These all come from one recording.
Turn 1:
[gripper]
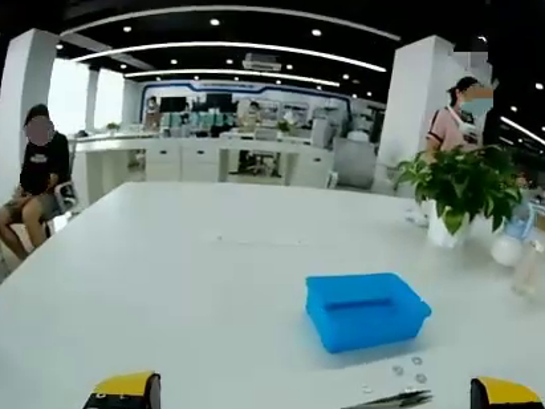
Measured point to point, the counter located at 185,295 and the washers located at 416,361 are 0.380 m apart.
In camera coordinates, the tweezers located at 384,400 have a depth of 0.249 m.
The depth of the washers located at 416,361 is 0.307 m.
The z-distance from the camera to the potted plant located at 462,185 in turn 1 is 0.589 m.
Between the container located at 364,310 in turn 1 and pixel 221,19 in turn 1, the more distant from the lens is pixel 221,19 in turn 1.
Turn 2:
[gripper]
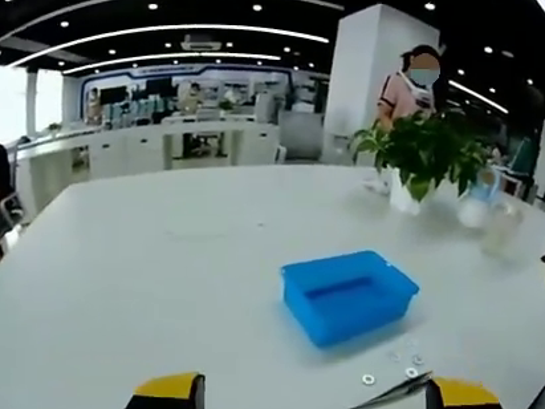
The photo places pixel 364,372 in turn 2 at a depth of 0.272 m.
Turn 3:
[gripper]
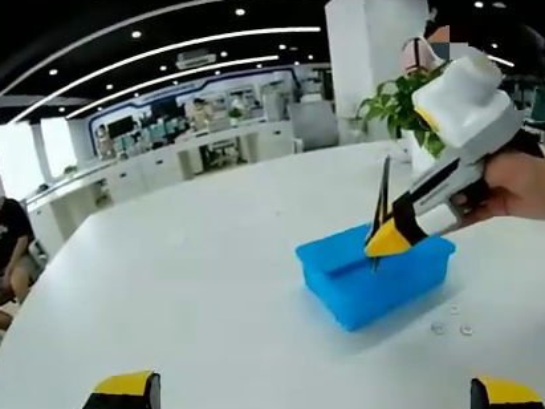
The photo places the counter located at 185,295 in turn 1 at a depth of 0.438 m.
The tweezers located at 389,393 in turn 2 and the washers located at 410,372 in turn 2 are 0.047 m apart.
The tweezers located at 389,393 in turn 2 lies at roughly 0.238 m from the camera.
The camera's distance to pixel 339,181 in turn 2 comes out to 1.040 m.
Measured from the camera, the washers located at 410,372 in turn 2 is 0.264 m away.
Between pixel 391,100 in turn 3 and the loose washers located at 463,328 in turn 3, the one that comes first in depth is the loose washers located at 463,328 in turn 3.
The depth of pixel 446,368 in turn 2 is 0.260 m.
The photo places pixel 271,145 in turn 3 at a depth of 2.715 m.
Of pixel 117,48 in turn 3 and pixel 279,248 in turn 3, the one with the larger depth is pixel 117,48 in turn 3.
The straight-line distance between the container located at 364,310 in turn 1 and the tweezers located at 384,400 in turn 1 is 0.182 m.
